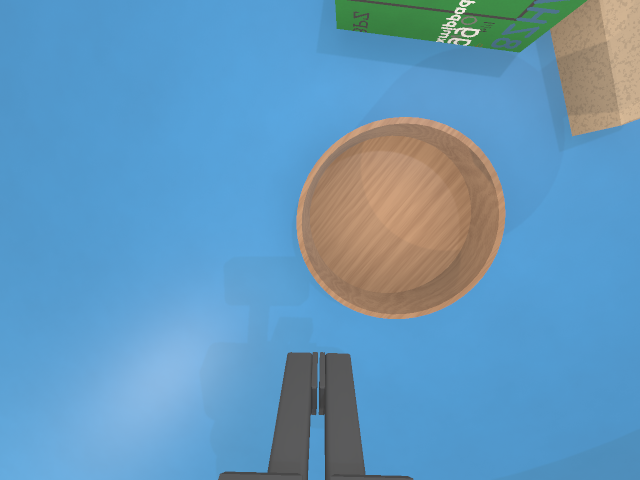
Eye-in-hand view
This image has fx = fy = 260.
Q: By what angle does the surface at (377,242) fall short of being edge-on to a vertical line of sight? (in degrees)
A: 90 degrees
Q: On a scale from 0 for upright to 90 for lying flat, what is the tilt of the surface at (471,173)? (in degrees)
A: 1 degree
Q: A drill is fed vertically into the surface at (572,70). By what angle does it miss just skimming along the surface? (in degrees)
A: 0 degrees
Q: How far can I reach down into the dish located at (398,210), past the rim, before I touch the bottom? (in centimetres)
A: 3.3 centimeters
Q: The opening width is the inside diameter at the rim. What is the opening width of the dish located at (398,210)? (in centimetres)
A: 11.6 centimeters
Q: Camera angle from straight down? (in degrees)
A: 13 degrees
